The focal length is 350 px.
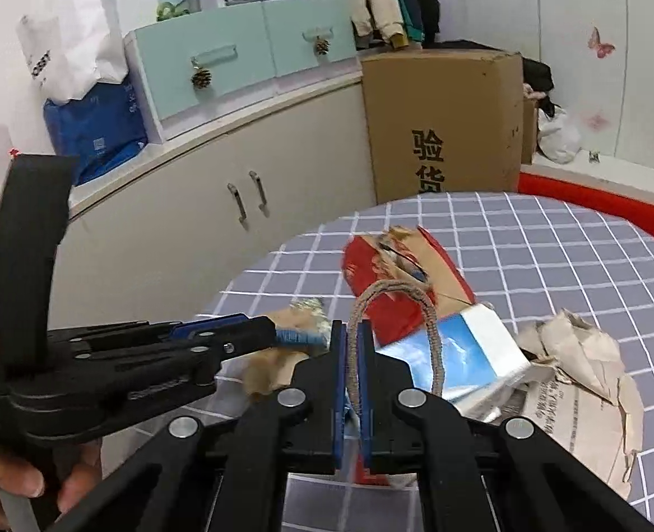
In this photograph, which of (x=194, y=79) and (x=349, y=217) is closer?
(x=349, y=217)

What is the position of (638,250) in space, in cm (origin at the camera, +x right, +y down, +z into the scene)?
(33.8, -1.0, 26.3)

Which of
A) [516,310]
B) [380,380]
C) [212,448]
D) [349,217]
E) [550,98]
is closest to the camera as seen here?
[212,448]

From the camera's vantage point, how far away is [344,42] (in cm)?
99.2

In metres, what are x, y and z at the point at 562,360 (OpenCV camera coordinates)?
(0.149, 0.064, 0.178)

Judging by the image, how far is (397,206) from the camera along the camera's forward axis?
42.0cm

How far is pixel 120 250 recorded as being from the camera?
0.634 metres

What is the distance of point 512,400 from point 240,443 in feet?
0.598

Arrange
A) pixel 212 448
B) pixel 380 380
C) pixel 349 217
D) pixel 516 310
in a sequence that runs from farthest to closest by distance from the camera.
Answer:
pixel 349 217, pixel 516 310, pixel 380 380, pixel 212 448

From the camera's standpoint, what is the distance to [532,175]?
42.77 inches

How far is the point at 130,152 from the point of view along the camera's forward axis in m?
0.710

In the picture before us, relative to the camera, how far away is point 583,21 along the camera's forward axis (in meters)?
0.827

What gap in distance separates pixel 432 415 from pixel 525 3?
64.08 inches

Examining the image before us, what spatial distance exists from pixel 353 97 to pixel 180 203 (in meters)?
0.644

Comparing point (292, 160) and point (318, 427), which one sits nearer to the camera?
point (318, 427)

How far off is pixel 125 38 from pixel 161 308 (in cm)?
65.8

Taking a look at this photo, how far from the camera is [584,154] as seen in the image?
112.0 centimetres

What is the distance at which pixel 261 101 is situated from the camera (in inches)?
34.85

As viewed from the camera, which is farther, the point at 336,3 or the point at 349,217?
the point at 336,3

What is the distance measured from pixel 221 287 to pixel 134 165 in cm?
38.1

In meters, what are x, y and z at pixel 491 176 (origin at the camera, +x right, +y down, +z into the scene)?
(0.473, -0.256, 0.895)

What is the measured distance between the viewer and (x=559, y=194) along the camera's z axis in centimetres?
104.6

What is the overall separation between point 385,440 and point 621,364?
233 mm
